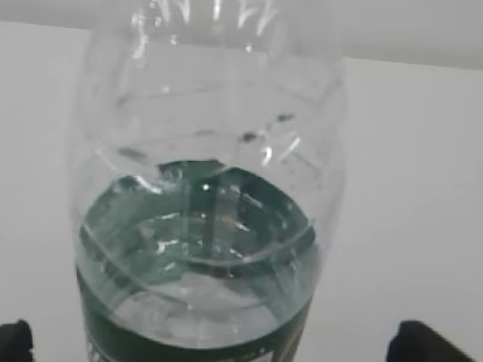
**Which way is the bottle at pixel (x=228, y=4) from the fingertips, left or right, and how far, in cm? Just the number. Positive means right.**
1.8

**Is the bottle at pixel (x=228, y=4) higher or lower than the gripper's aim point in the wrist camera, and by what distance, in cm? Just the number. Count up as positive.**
3.6

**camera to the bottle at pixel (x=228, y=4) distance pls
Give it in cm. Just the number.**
36.2

